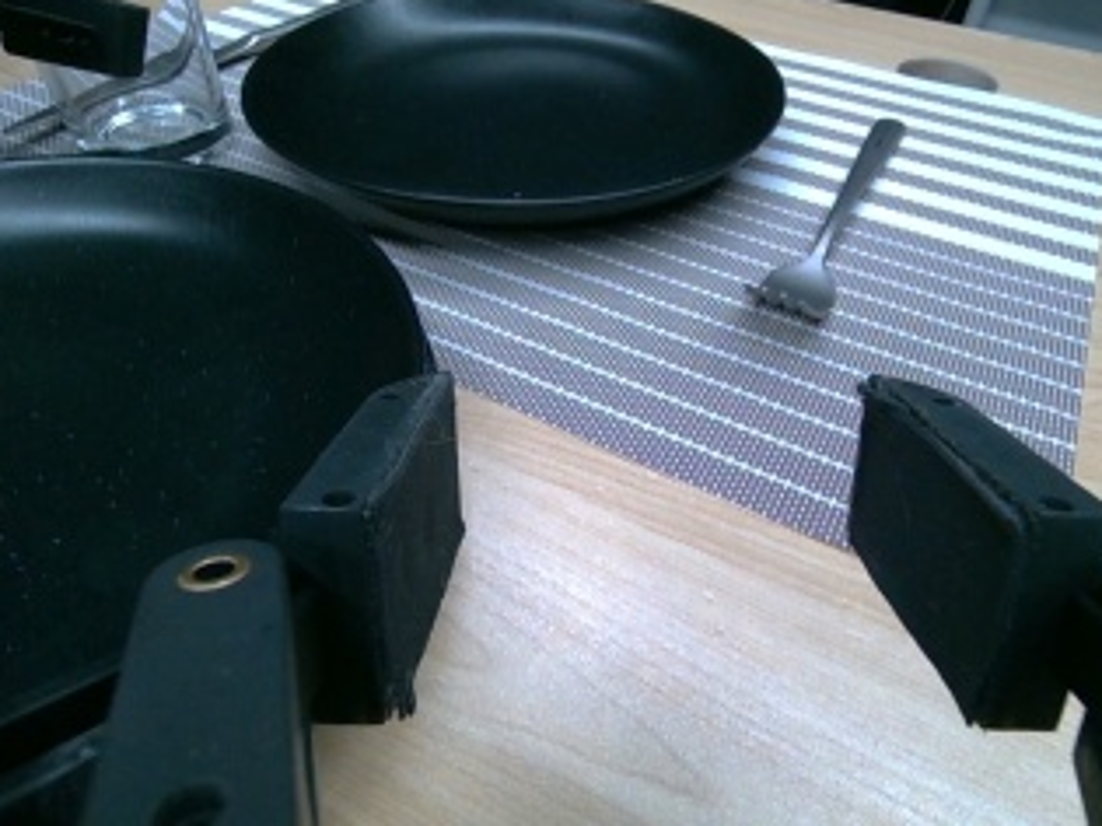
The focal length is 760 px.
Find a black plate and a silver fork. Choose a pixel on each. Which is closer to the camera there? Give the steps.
Black plate: at (484, 103), depth ≈ 32.5 cm
Silver fork: at (799, 288), depth ≈ 24.5 cm
Compare the depths: 24.5 < 32.5
Closer: silver fork
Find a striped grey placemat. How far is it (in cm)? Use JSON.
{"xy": [592, 323], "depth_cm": 23.5}
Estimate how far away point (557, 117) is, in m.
0.317
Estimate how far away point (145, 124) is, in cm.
27.7
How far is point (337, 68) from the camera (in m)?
0.328
